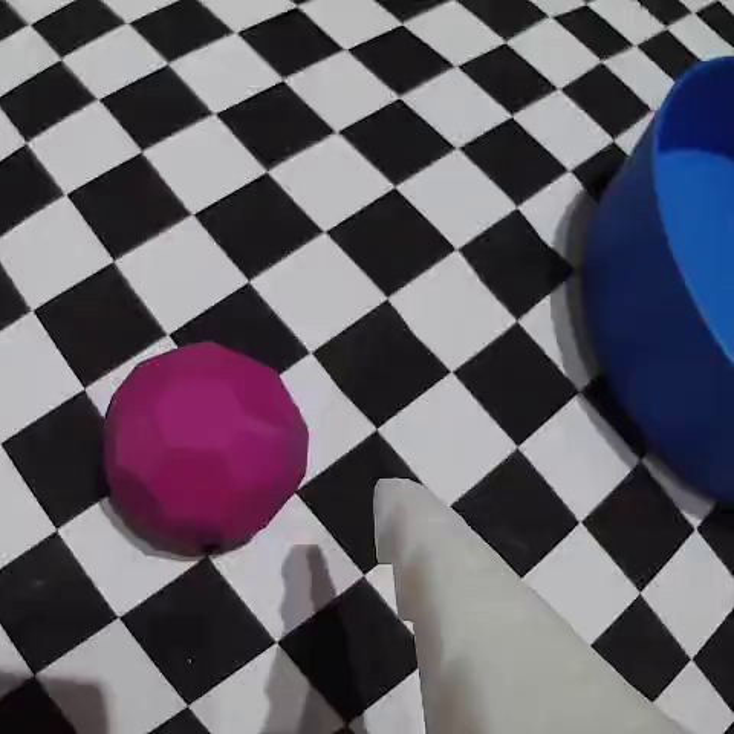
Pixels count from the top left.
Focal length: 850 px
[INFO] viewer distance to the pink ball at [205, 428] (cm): 12.6
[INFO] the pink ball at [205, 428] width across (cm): 3.2
